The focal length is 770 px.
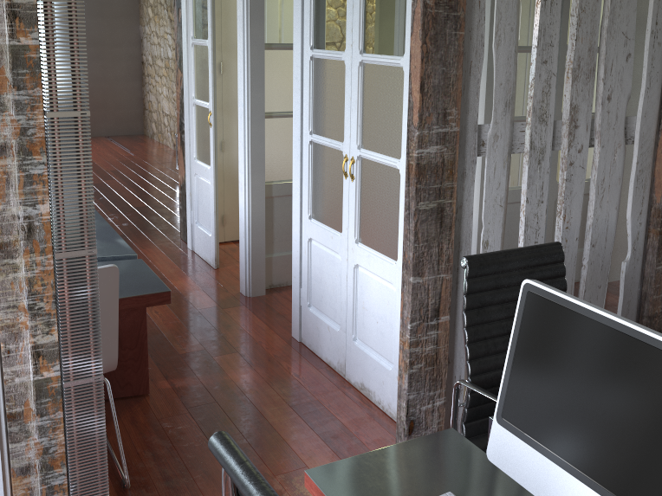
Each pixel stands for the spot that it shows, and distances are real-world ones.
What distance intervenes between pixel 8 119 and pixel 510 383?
1.46m

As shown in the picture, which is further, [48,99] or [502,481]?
[48,99]

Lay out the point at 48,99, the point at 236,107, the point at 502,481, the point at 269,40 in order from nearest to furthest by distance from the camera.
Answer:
the point at 502,481 < the point at 48,99 < the point at 269,40 < the point at 236,107

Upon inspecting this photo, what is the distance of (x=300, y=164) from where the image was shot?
406cm

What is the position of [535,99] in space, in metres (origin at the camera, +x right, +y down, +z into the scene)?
(0.77, -0.56, 2.83)

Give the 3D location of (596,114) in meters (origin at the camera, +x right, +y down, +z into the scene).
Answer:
(1.07, -0.53, 3.01)

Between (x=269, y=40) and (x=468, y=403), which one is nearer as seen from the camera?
(x=468, y=403)

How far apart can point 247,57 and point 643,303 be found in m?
2.64

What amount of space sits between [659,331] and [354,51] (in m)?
1.87

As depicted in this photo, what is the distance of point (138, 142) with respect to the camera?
11139 mm

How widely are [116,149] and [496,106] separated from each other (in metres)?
8.58

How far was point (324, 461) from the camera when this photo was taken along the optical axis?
320 cm

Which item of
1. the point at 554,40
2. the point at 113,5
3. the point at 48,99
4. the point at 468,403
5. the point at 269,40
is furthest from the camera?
the point at 113,5

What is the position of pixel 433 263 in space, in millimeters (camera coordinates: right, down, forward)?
(368, 55, 2748)

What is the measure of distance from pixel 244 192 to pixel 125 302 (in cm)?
183

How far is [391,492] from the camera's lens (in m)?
1.74

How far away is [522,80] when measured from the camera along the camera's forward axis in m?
5.79

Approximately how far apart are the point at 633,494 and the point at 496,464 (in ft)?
1.19

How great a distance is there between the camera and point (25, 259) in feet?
7.16

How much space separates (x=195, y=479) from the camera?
121 inches

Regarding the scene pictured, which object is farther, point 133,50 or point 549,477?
point 133,50

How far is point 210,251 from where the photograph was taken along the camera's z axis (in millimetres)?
5620

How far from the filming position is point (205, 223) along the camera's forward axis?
5677 mm
